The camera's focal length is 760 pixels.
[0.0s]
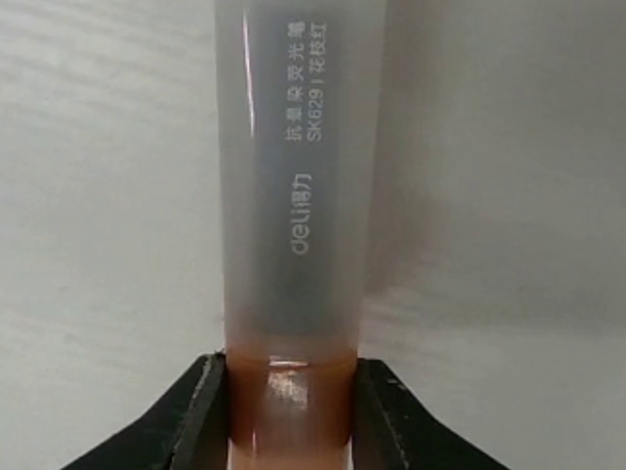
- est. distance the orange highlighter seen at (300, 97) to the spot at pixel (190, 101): 1.4 in
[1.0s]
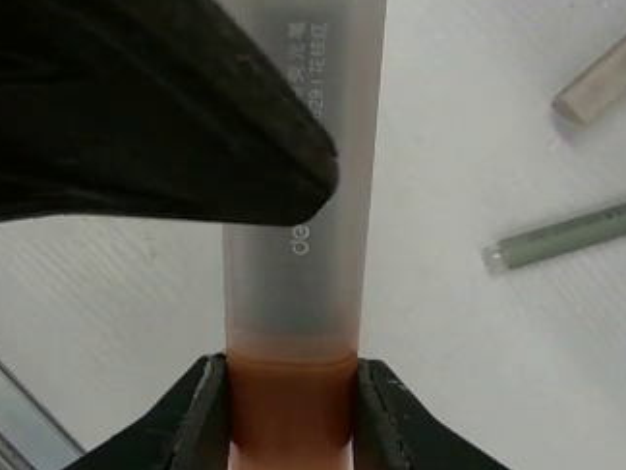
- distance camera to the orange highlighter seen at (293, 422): 5.1 in
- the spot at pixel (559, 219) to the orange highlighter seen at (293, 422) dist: 7.0 in
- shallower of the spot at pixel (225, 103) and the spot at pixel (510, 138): the spot at pixel (225, 103)
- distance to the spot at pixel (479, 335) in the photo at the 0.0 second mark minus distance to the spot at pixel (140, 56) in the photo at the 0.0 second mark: 1.1 in
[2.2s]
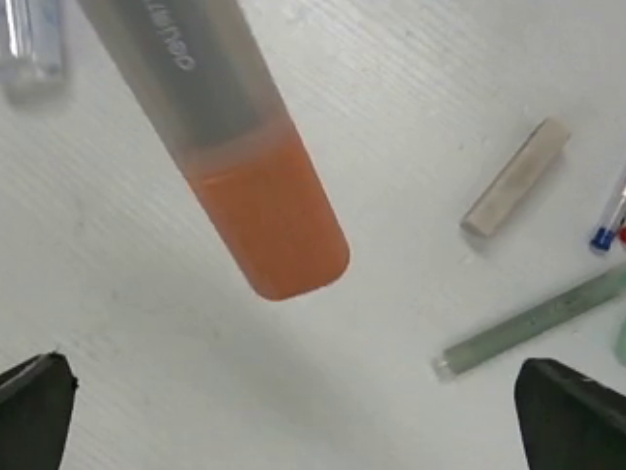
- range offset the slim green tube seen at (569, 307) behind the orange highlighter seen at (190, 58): 7.9 in
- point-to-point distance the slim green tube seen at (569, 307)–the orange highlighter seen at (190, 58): 9.6 in
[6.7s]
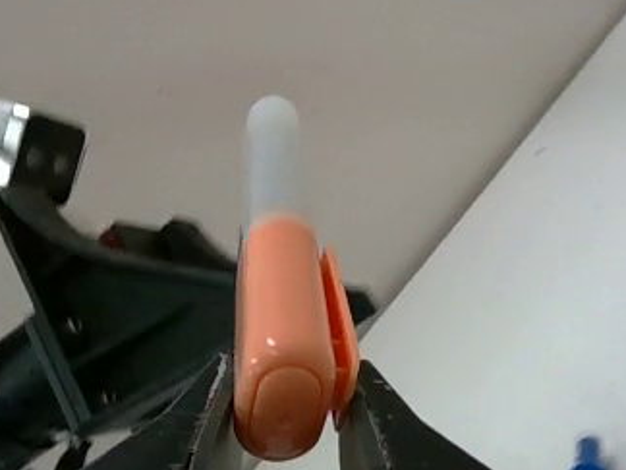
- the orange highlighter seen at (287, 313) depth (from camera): 5.0 in
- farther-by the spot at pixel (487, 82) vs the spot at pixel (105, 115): 4.6 in
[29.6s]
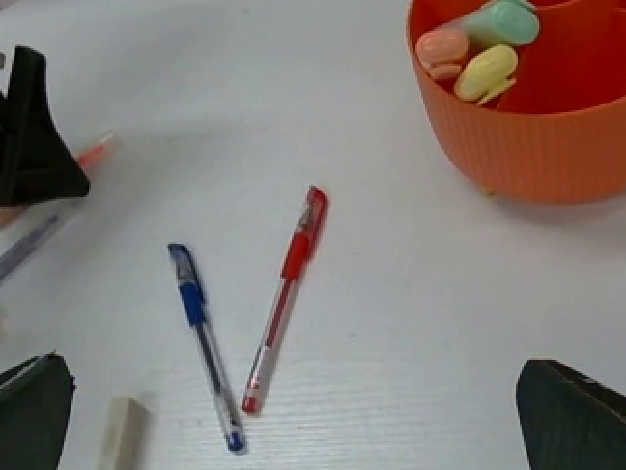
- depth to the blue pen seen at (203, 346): 17.5 in
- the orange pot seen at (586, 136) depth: 14.2 in
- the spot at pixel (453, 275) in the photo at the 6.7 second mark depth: 29.1 in
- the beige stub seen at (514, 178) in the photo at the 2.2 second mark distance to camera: 12.1 in
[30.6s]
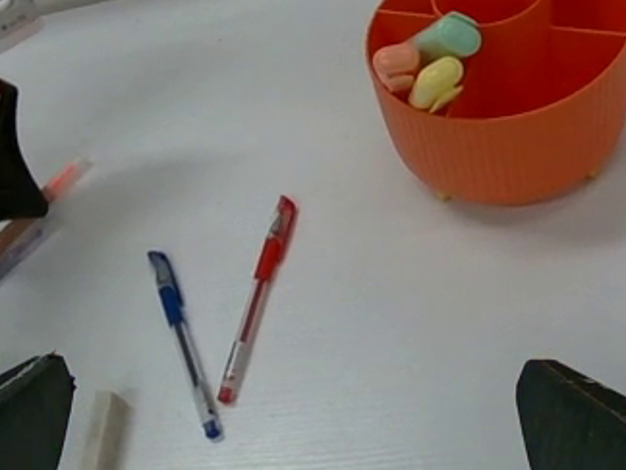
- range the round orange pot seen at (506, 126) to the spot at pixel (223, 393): 8.6 in
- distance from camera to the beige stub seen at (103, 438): 17.2 in
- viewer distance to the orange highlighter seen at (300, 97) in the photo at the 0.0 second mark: 4.1 in
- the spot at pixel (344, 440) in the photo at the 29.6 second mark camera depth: 15.5 in
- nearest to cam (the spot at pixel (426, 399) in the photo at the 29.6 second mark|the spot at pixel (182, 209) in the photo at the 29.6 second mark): the spot at pixel (426, 399) in the photo at the 29.6 second mark
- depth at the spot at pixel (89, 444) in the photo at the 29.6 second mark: 17.3 in
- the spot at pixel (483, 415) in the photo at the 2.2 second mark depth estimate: 12.7 in
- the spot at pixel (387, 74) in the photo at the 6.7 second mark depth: 30.0 in
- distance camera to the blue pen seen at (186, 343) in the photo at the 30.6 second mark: 18.7 in
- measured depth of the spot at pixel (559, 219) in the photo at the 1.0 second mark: 10.9 in
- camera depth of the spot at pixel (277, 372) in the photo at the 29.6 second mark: 16.8 in
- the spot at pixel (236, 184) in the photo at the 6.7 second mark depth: 28.9 in
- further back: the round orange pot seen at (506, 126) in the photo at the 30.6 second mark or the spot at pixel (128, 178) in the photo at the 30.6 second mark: the spot at pixel (128, 178) in the photo at the 30.6 second mark
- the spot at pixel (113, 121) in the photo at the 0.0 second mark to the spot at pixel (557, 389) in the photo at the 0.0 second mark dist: 4.2 in
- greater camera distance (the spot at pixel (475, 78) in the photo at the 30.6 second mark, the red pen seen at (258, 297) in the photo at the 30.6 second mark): the red pen seen at (258, 297) in the photo at the 30.6 second mark
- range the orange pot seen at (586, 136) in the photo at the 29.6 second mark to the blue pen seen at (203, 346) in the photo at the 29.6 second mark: 9.4 in
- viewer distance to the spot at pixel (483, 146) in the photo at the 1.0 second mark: 10.8 in
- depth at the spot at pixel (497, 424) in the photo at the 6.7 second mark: 21.8 in
